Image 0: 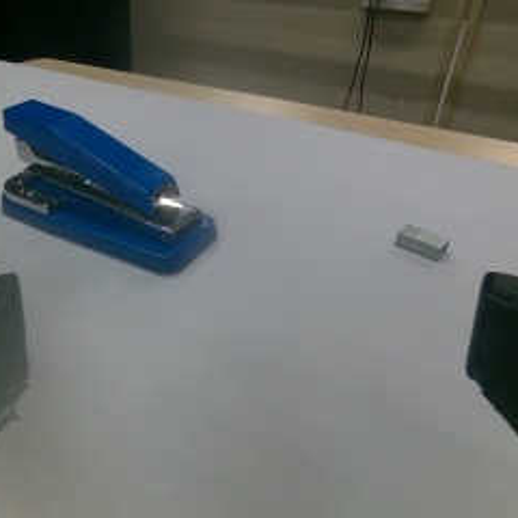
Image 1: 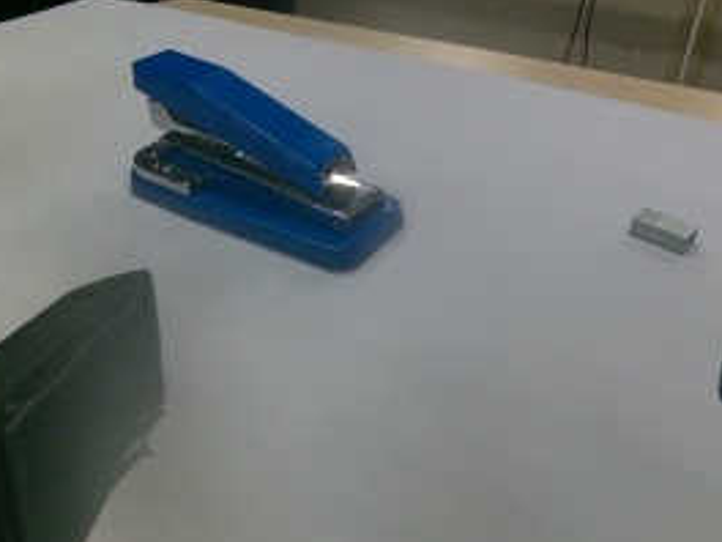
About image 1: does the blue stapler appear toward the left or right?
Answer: left
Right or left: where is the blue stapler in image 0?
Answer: left
